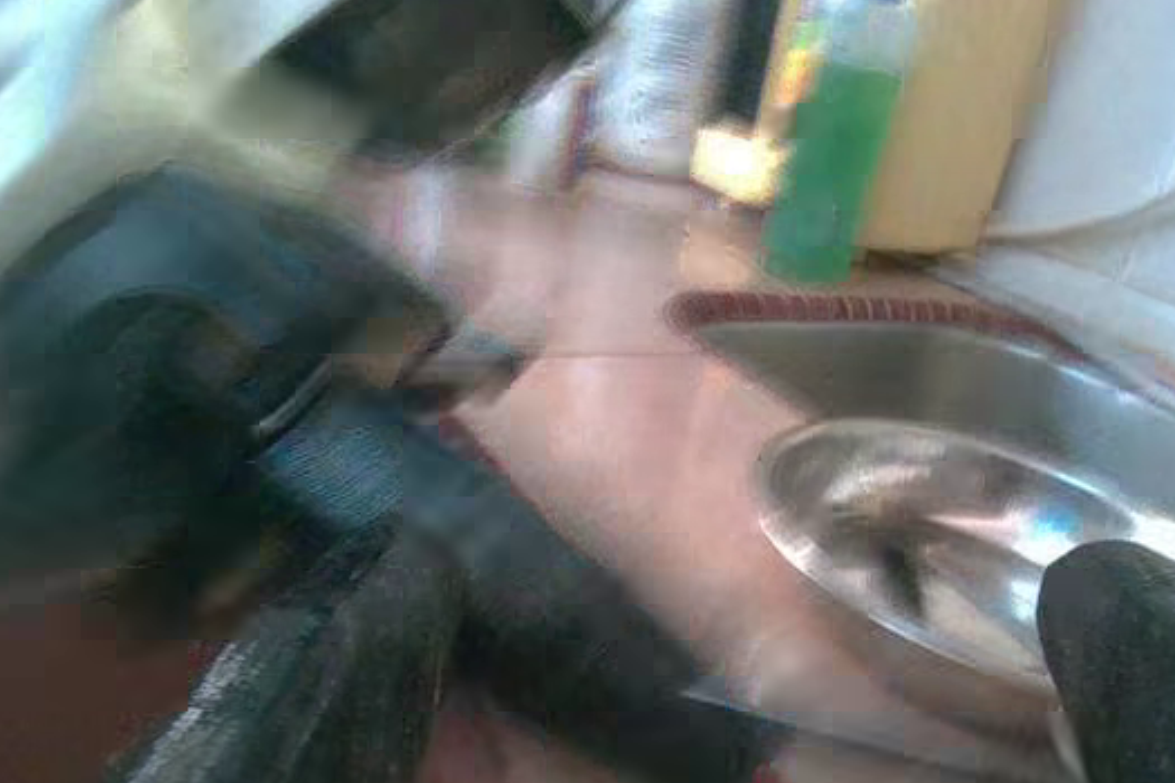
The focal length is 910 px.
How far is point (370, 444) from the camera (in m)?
0.106
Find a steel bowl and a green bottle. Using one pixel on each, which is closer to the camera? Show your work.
Steel bowl: at (925, 531), depth ≈ 30.2 cm
Green bottle: at (840, 124), depth ≈ 55.9 cm
Depths: 30.2 < 55.9
Closer: steel bowl
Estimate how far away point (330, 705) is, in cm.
6.6
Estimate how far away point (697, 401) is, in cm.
37.7
